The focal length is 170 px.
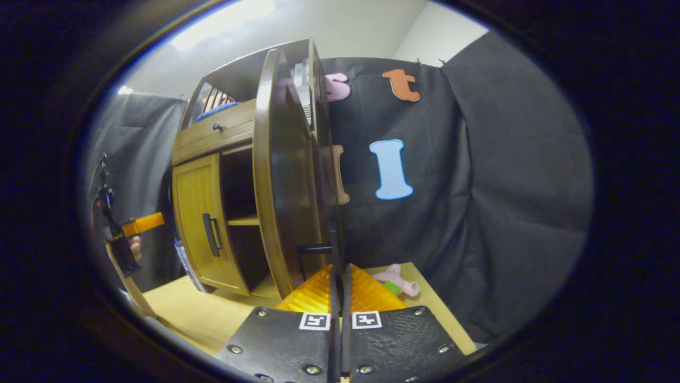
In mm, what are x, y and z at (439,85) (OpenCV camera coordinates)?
(603, -759, 701)

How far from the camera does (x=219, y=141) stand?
14.22 inches

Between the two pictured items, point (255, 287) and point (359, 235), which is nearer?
point (255, 287)

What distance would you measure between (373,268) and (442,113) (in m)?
0.98

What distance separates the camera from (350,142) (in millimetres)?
737

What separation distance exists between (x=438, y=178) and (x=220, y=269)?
0.98 meters

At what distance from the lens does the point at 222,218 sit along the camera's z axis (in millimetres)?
376

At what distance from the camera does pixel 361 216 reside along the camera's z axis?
2.427ft

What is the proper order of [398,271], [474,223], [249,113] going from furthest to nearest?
[474,223] > [398,271] > [249,113]

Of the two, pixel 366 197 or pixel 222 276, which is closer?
pixel 222 276

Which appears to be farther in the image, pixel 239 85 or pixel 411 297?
pixel 239 85

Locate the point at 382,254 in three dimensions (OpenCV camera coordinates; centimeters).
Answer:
(19.8, 31.6, 75.4)

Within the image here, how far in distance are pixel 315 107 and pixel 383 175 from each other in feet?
1.51

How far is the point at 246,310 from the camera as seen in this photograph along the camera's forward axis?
385 mm

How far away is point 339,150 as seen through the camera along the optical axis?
0.72 metres

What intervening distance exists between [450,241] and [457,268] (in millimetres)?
246

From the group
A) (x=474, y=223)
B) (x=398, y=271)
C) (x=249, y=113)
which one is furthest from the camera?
(x=474, y=223)

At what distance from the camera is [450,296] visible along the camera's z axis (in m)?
0.78

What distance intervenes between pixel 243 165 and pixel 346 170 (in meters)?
0.43

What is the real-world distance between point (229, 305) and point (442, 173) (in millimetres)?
1116

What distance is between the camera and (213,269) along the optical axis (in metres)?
0.39

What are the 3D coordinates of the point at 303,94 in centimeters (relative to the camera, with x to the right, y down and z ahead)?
(-9.6, -29.2, 35.7)

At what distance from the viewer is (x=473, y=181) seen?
2.309 feet
